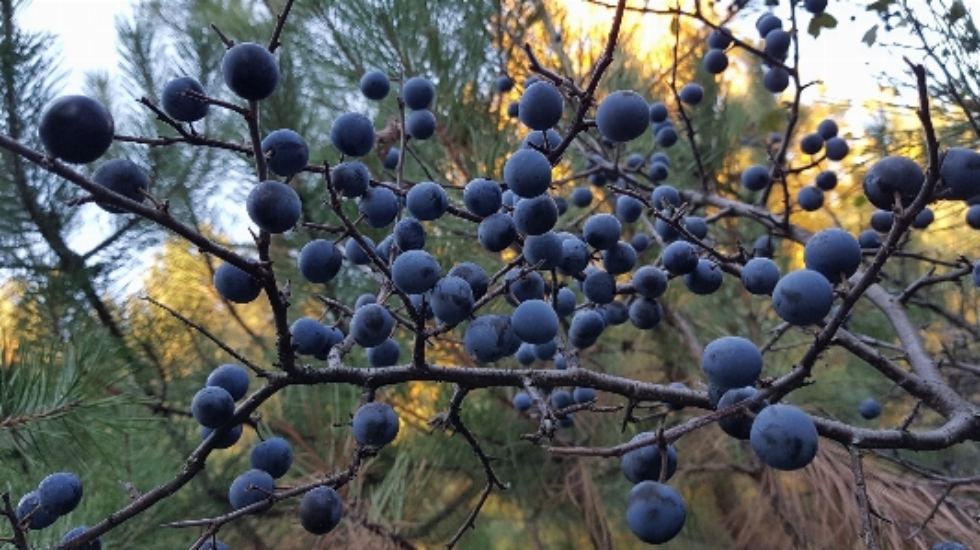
1. Width of the round fruit at x=76, y=129 please. Report lengths in centimetres.
1.3 centimetres
